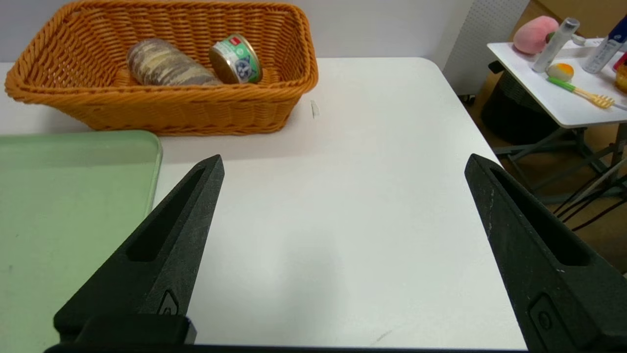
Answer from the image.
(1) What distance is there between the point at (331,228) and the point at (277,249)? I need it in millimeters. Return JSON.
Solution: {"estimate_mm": 58}
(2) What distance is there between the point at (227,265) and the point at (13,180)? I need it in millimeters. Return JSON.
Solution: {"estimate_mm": 244}
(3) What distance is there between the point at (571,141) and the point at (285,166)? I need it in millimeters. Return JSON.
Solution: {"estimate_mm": 1722}
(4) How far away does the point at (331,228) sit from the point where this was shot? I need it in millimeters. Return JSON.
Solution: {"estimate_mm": 321}
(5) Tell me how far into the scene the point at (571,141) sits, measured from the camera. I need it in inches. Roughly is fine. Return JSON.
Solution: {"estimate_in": 60}
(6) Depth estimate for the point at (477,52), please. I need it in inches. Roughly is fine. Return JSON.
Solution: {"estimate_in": 59}
